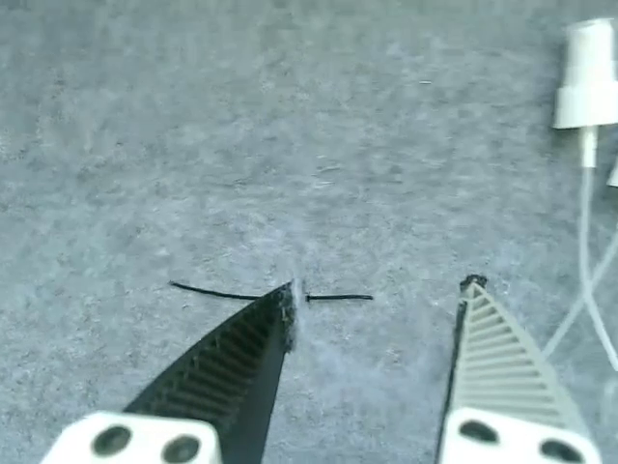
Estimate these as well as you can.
(1) Please determine whether the surface at (376, 142) is closer to the camera than the surface at (184, 289). (Y/N)
Solution: Y
(2) What's the camera depth reading for the surface at (224, 212)? Roughly is fine. Write numbers in words.
Solution: twenty-two centimetres
(3) Is the surface at (321, 254) less than 10 centimetres away from where the picture was taken? (Y/N)
Solution: N
(4) What distance separates the surface at (150, 345) from the camera? Roughly is fine. Write numbers in words.
Solution: twenty-five centimetres
(5) Is it the case that the surface at (177, 407) is closer to the camera than the surface at (130, 123)? (Y/N)
Solution: Y
(6) How far are the surface at (177, 407) and the surface at (150, 345) from each other? Roughly is fine. Write numbers in words.
Solution: seventeen centimetres
